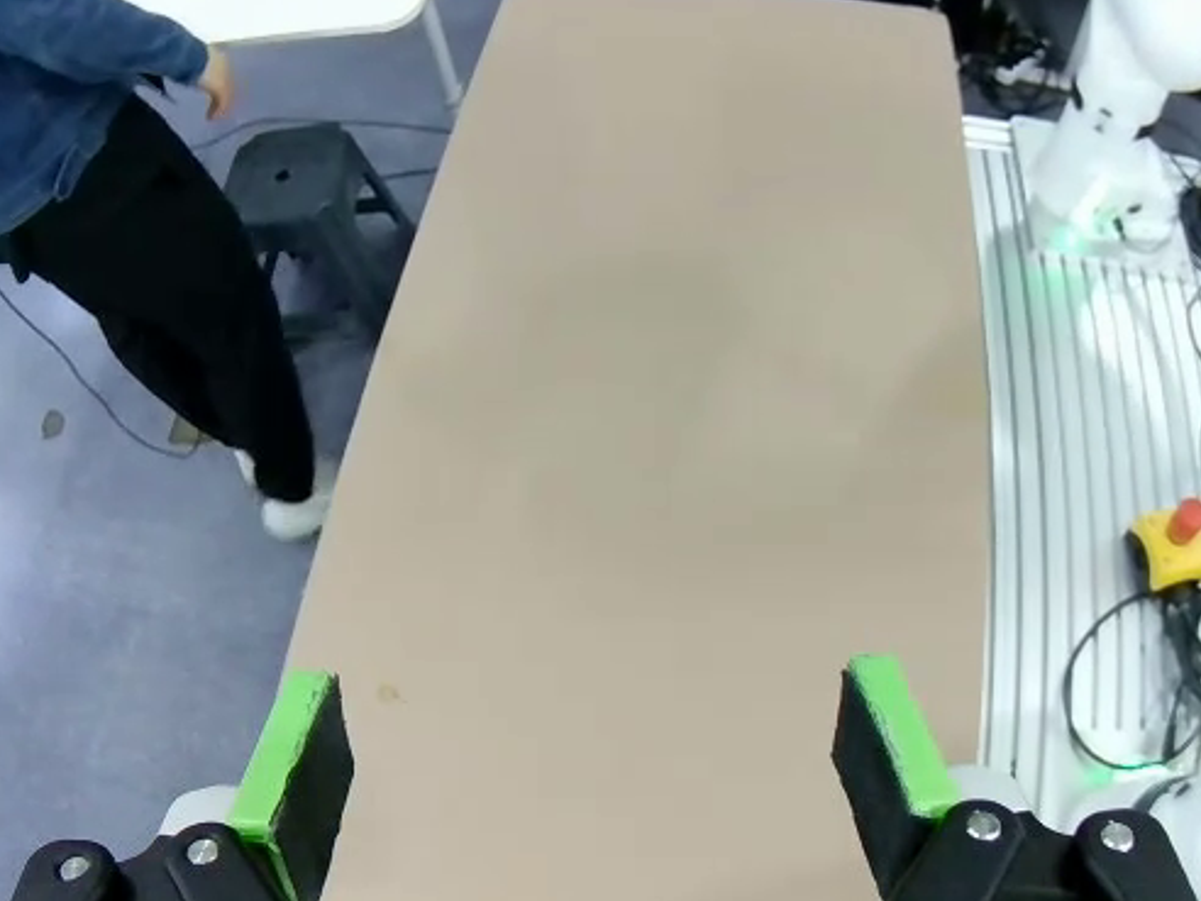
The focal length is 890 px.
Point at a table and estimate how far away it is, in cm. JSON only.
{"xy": [694, 330], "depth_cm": 84.7}
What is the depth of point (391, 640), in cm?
74.6
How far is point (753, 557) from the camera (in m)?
0.745
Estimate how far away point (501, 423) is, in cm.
82.7
